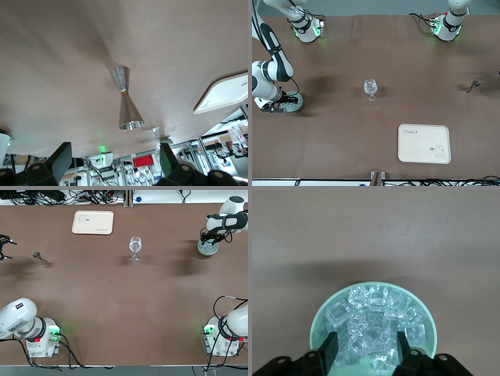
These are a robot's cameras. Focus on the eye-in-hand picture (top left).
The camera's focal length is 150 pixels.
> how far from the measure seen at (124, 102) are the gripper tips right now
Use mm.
That's about 116 mm.
